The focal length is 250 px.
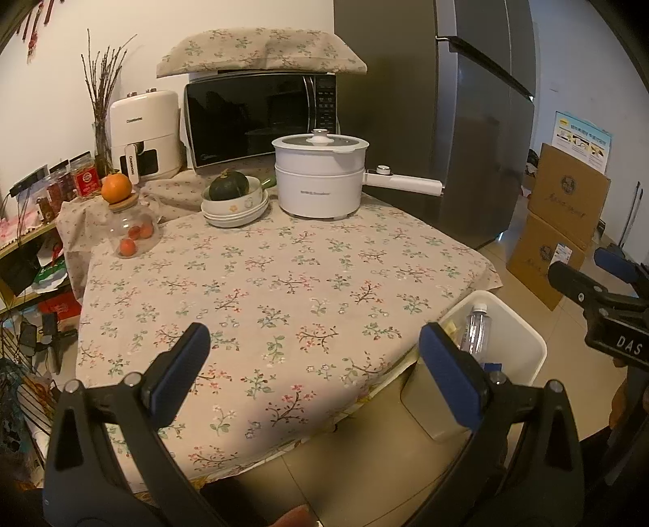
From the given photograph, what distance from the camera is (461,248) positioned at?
491 mm

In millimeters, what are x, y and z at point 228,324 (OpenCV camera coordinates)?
(-124, 100, 336)

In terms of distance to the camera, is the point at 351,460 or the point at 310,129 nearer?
the point at 351,460

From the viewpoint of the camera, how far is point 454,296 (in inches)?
14.61

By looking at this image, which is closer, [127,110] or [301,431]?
[301,431]

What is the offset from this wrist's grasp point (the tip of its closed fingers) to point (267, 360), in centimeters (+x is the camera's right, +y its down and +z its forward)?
(-5.8, 9.7, 16.1)

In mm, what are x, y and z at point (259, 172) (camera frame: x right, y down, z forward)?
(-168, -255, 726)

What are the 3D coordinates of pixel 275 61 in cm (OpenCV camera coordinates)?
(-10.6, -52.7, 52.2)

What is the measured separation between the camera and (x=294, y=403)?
24.3cm

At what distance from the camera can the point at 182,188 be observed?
639 millimetres

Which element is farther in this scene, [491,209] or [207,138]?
[491,209]

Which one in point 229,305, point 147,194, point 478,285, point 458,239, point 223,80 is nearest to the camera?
point 229,305

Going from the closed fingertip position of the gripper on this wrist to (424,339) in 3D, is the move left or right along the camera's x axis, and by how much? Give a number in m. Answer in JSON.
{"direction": "right", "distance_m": 0.052}

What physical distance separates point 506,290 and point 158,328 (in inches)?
44.98

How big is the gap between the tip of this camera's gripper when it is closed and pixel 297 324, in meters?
0.221

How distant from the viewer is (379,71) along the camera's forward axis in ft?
2.199

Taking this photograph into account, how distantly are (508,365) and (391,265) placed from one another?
1.246ft

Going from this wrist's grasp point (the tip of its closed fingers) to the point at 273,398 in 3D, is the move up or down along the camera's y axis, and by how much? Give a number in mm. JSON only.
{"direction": "down", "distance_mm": 127}

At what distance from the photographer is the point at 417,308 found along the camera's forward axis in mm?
356

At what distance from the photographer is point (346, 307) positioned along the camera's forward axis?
36.4 centimetres

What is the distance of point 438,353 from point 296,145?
1.654ft

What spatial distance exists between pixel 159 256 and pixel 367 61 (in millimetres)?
920

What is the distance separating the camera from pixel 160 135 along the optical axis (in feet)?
1.888

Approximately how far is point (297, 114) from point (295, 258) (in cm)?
45.4

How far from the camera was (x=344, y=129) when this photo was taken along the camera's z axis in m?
0.973

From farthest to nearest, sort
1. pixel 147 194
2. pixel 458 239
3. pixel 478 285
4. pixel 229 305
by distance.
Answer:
pixel 458 239 > pixel 147 194 > pixel 478 285 > pixel 229 305

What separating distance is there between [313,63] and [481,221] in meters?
0.868
